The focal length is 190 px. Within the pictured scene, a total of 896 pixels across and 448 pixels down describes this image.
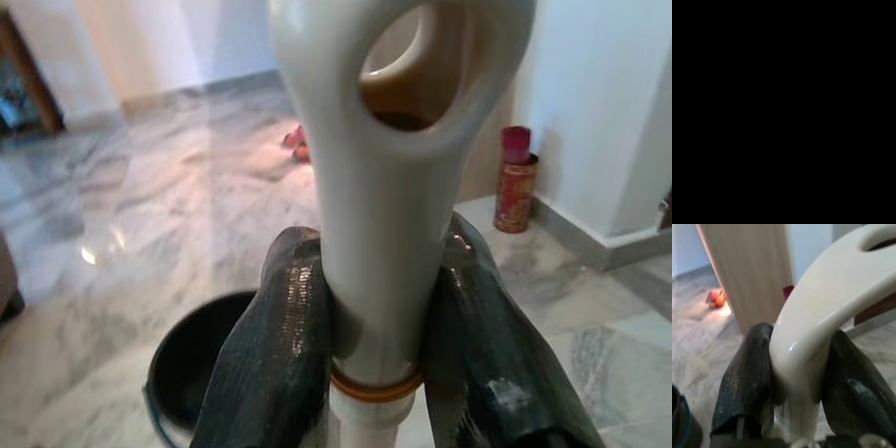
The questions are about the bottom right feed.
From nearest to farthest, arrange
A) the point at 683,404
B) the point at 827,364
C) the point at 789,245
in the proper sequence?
the point at 827,364
the point at 683,404
the point at 789,245

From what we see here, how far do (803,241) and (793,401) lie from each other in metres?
1.042

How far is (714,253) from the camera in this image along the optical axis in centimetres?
101.1

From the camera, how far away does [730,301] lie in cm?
120.6

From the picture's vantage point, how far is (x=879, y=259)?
7.0 cm

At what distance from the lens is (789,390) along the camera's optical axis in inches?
2.68

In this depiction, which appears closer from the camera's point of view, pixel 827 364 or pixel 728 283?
pixel 827 364

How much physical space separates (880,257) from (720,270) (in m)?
1.140

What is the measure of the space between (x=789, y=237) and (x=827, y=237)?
318mm

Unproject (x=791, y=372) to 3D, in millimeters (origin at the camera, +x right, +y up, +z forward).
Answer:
(2, -12, 62)

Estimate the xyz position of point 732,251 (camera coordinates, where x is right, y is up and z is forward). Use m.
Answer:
(-0.289, 0.481, 1.042)

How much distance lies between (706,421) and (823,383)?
101.3 centimetres

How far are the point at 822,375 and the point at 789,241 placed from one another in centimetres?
117.8

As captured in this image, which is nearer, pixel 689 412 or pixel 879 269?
pixel 879 269

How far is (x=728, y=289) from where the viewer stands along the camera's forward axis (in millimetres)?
1156

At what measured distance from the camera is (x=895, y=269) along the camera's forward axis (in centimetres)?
6.9

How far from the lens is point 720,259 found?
1.040 meters

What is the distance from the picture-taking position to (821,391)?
0.247 ft

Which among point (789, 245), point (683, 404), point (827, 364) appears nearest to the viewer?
point (827, 364)

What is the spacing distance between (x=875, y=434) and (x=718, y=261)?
1144 millimetres

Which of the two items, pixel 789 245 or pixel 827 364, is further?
pixel 789 245

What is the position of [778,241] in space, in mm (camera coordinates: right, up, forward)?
(-35, 564, 1113)

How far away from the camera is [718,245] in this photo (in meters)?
0.994
